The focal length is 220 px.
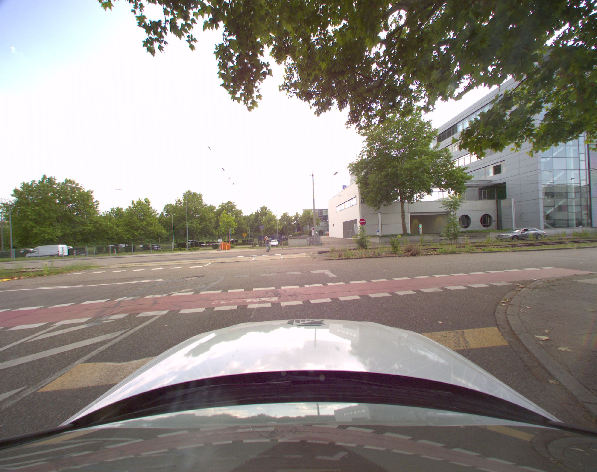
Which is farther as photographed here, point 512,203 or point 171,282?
point 512,203

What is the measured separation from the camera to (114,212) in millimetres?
62406

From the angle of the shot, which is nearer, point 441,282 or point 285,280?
point 441,282

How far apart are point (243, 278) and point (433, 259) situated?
931 cm

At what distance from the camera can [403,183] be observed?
2979cm

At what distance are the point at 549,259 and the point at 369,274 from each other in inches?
340

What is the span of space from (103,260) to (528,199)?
56029 mm

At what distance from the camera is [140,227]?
5476cm

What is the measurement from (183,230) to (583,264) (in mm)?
70991

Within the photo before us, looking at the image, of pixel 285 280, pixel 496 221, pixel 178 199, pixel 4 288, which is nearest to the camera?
pixel 285 280

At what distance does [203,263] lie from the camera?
14.2 metres

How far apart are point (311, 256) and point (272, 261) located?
299 cm

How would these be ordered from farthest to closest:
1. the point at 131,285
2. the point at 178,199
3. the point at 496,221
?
the point at 178,199 → the point at 496,221 → the point at 131,285

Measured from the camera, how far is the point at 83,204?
4785 centimetres

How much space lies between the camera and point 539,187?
32.8 meters

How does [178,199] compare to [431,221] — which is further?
[178,199]

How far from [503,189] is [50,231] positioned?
8248 centimetres

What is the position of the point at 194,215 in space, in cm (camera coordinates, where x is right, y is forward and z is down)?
(-3480, 7151, -617)

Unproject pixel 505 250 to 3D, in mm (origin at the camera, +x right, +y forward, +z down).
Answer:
(12889, 14209, 1020)

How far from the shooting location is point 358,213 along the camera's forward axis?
37.7m

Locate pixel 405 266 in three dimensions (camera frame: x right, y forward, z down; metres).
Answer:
(4.44, 9.64, 1.34)

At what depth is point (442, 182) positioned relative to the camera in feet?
97.1

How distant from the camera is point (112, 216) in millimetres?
63466
